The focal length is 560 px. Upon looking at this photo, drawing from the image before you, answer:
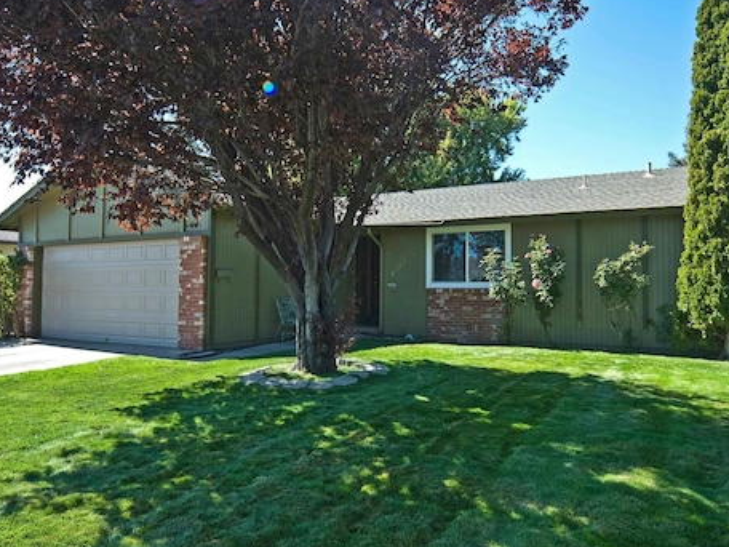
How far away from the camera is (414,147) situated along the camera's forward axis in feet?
23.4

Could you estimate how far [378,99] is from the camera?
5709 millimetres

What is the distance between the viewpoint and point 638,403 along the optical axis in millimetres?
5629

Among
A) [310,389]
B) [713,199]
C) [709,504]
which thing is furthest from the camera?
[713,199]

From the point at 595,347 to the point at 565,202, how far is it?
286 centimetres

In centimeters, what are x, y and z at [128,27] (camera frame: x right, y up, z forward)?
(-189, 198, 463)

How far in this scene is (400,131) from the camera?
6.69m

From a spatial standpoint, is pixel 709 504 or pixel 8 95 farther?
pixel 8 95

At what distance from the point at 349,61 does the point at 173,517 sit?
422 cm

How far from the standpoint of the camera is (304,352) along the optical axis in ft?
23.9

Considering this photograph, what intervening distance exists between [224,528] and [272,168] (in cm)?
462

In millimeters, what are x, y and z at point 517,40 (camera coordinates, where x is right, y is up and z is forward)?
(2027, 3082, 7300)

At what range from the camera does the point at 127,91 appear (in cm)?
538

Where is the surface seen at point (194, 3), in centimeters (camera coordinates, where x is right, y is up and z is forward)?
(-135, 215, 456)

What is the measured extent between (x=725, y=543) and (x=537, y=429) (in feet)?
6.75

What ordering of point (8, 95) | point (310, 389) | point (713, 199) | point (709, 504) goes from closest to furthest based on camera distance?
point (709, 504) → point (8, 95) → point (310, 389) → point (713, 199)

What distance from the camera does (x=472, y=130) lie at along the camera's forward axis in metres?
8.26

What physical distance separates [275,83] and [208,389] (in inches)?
143

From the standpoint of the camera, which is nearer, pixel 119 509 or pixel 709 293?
pixel 119 509

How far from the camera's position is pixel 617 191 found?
422 inches

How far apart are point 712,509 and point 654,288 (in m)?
7.44

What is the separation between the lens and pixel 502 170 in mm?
28696

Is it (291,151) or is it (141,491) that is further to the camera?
(291,151)
